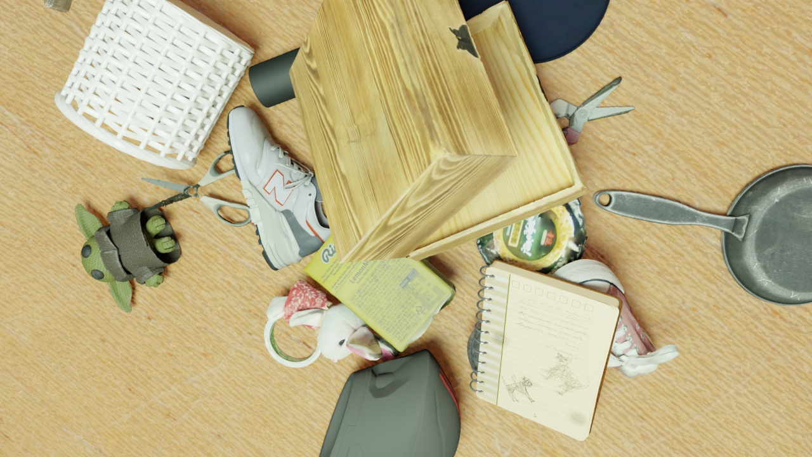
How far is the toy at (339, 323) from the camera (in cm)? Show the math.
Edges: (276, 296), (378, 361)
Actual size ≈ 17.0 cm
Apparent size = √((378 − 276)² + (361 − 296)²) = 121 px
Focal length ≈ 580 px
Depth = focal length × actual size ÷ apparent size = 580 × 17.0 ÷ 121 = 81.5 cm
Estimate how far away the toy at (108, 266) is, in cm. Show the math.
Edges: (124, 201), (125, 312)
Actual size ≈ 16.8 cm
Apparent size = √((125 − 124)² + (312 − 201)²) = 111 px
Depth = focal length × actual size ÷ apparent size = 580 × 16.8 ÷ 111 = 87.8 cm
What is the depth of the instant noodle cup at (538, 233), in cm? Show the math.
Edges: (486, 263), (585, 225)
Actual size ≈ 14.1 cm
Apparent size = √((585 − 486)² + (263 − 225)²) = 106 px
Depth = focal length × actual size ÷ apparent size = 580 × 14.1 ÷ 106 = 77.2 cm
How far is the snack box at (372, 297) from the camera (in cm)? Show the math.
Edges: (327, 239), (429, 326)
Actual size ≈ 18.1 cm
Apparent size = √((429 − 327)² + (326 − 239)²) = 134 px
Depth = focal length × actual size ÷ apparent size = 580 × 18.1 ÷ 134 = 78.3 cm
